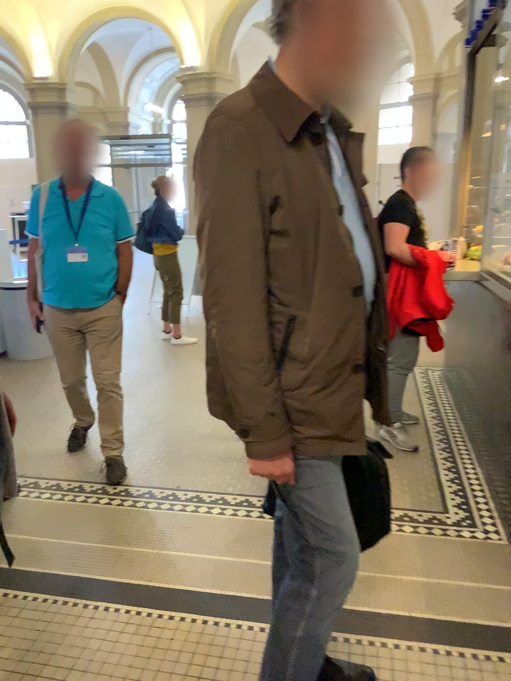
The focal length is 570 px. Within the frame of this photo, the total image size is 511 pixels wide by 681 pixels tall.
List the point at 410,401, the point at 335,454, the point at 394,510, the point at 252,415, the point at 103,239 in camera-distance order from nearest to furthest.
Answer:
the point at 252,415 → the point at 335,454 → the point at 394,510 → the point at 103,239 → the point at 410,401

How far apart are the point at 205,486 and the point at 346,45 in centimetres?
223

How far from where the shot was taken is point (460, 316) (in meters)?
3.50

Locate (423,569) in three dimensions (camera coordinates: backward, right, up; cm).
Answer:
(-220, 65, -90)

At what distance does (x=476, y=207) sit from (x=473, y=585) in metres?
2.02

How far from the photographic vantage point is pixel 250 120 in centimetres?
115

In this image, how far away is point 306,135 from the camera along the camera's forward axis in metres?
1.21

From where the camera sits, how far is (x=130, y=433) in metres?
3.54

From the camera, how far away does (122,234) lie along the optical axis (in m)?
2.91

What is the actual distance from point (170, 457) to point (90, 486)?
482 millimetres

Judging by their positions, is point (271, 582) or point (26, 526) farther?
point (26, 526)

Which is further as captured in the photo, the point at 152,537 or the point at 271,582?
the point at 152,537

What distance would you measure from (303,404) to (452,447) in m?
2.29

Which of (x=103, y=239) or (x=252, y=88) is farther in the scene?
(x=103, y=239)

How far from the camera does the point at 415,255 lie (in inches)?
126

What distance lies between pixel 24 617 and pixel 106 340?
1.35m

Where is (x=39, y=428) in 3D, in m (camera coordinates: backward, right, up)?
(-3.64, -1.39, -0.58)

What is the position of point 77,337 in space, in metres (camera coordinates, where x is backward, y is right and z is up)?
(-2.97, -0.94, 0.00)

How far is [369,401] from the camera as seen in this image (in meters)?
1.39

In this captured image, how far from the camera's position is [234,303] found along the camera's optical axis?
3.78ft

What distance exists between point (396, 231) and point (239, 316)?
226 centimetres

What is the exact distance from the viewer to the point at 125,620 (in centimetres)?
197

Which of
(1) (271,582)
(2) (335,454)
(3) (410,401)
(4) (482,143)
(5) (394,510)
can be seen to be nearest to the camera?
(2) (335,454)
